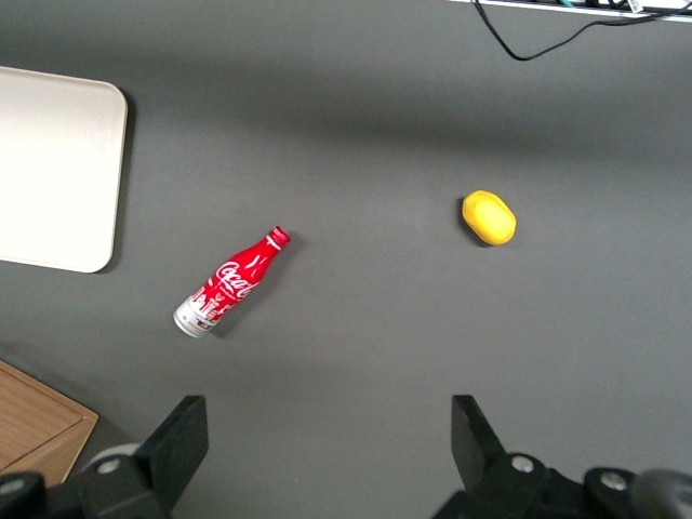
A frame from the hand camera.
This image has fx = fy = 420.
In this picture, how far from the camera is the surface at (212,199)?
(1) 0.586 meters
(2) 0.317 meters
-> 1
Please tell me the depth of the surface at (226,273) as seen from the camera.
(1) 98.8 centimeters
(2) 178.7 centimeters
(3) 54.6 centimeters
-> 3
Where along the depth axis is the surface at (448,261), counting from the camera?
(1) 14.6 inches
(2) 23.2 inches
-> 2
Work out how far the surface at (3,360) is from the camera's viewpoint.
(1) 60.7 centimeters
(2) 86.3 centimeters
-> 1
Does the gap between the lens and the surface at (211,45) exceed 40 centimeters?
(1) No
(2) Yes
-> 2
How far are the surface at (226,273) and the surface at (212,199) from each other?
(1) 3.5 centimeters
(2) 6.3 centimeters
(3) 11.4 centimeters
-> 3
